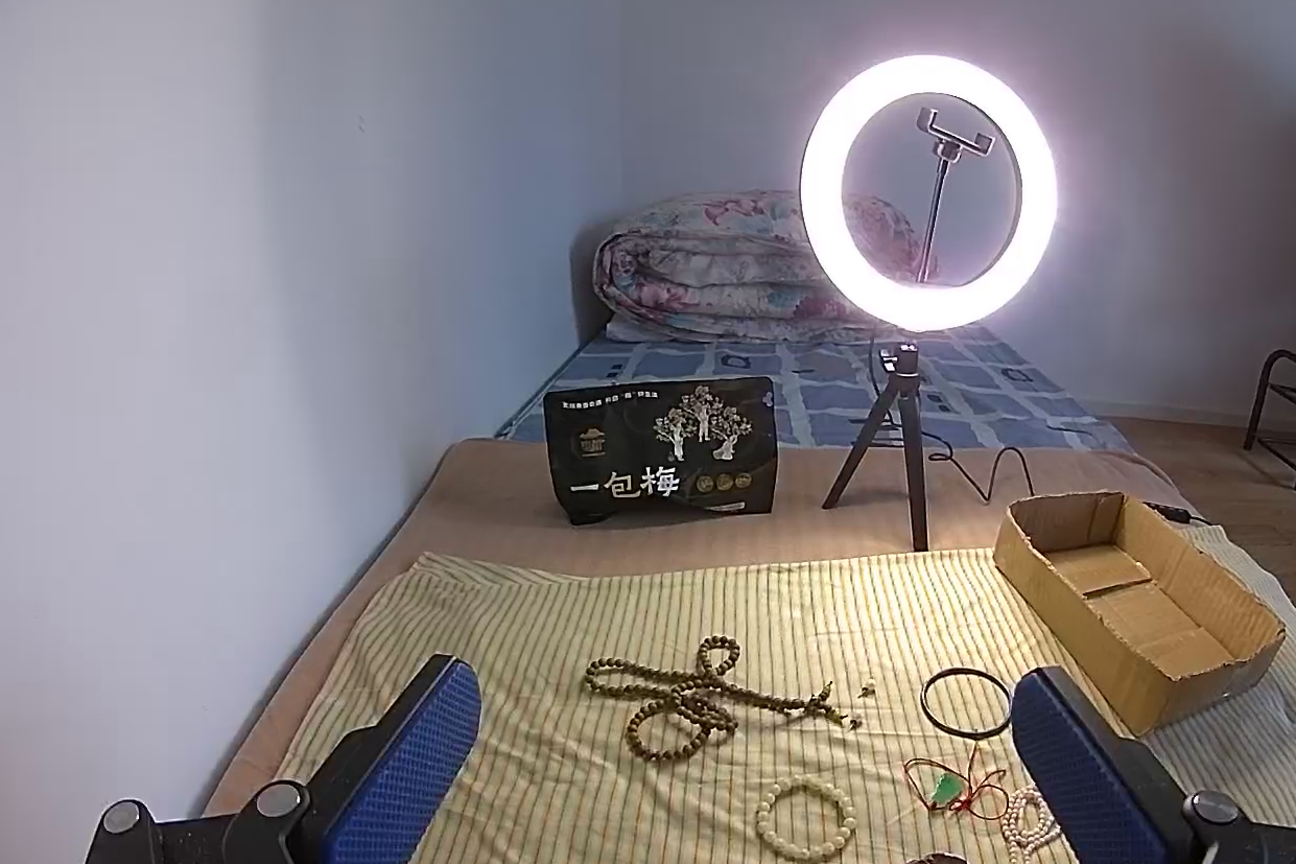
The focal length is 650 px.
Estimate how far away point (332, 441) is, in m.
0.516
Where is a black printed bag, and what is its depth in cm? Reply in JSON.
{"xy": [661, 451], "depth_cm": 63.5}
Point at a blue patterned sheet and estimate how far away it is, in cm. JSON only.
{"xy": [988, 389], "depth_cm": 113.5}
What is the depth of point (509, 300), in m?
0.943
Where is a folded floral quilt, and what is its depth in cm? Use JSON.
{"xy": [716, 269], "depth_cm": 129.8}
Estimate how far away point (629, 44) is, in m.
1.471
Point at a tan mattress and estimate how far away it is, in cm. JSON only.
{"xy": [487, 504], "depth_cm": 68.5}
